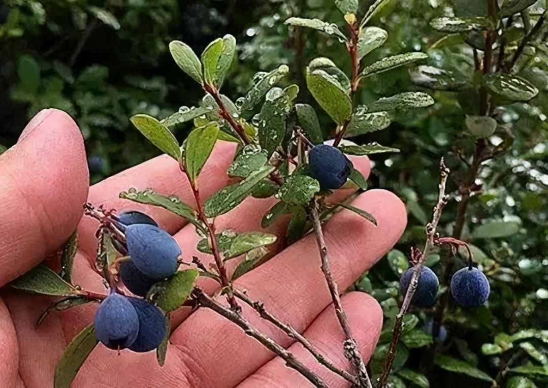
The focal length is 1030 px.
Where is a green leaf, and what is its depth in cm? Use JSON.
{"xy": [163, 203], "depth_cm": 21.5}
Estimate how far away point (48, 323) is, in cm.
24.4
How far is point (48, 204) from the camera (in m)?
0.232
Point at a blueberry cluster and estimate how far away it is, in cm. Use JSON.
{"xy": [138, 281], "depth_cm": 21.1}
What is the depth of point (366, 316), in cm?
26.3
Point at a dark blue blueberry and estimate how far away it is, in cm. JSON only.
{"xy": [116, 322], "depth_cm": 20.0}
